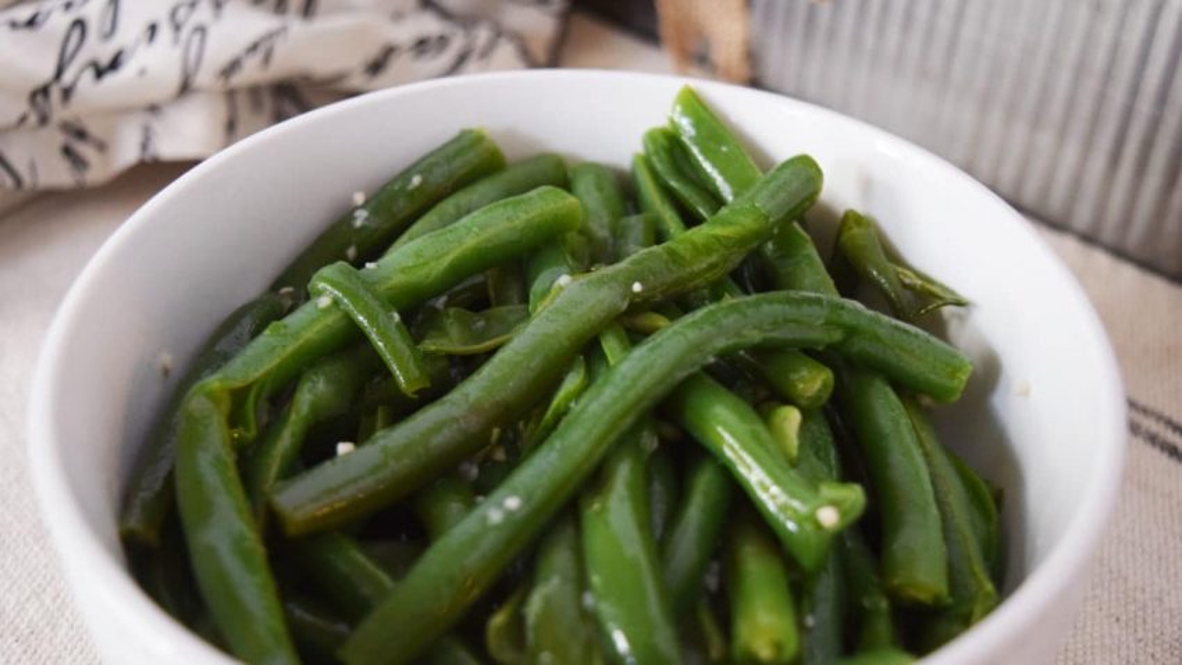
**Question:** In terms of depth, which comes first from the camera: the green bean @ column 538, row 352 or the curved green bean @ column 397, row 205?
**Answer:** the green bean

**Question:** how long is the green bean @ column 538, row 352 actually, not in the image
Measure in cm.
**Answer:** approx. 8.4 centimetres

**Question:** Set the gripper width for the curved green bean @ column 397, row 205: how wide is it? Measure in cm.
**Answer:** approx. 0.7 centimetres

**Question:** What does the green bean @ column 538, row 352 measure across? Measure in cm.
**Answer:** approx. 0.8 centimetres

